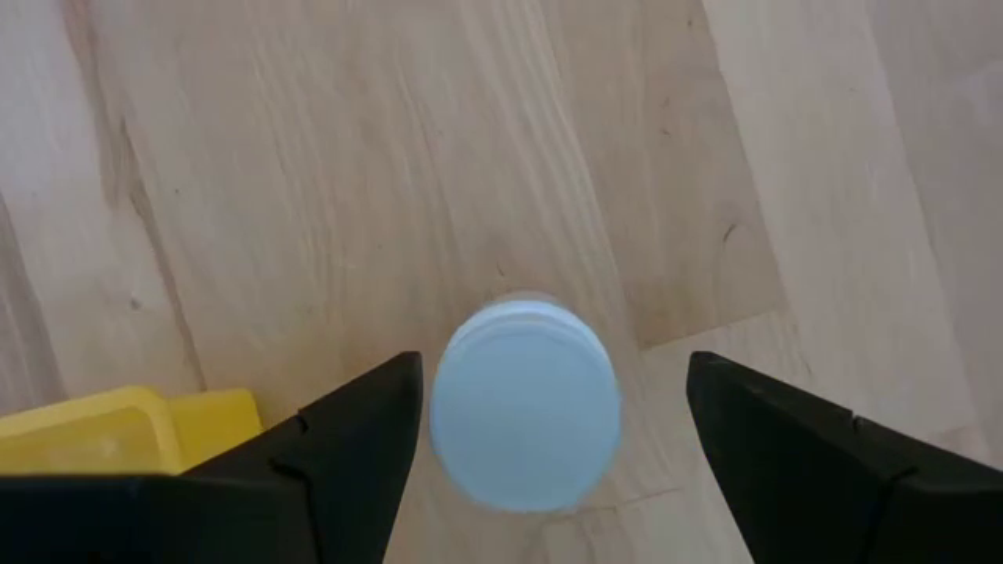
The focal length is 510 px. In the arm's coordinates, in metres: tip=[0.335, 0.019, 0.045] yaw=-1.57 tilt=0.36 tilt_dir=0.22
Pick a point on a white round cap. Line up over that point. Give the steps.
White round cap: pixel (524, 390)
Going straight down, the gripper lands at: (552, 369)
Gap right in the picture ≈ -0.005 m
Gap up in the picture ≈ -0.002 m
Picture right, in the arm's axes = (cos(yaw), sin(yaw)) = (cos(-1.57), sin(-1.57)) = (0.001, -1.000)
Picture up, in the arm's axes = (-sin(yaw), cos(yaw)) = (1.000, 0.001)
Move = gap right × picture right + gap up × picture up = -0.005 × (0.001, -1.000) + (-0.002) × (1.000, 0.001) = (-0.002, 0.005) m
Goal = tip + move = (0.335, 0.019) + (-0.002, 0.005) = (0.333, 0.024) m
Length of the move = √((-0.002)² + 0.005²) = 0.005 m
Lined up before moving (within 0.02 m)? 0.005 < 0.02, so yes
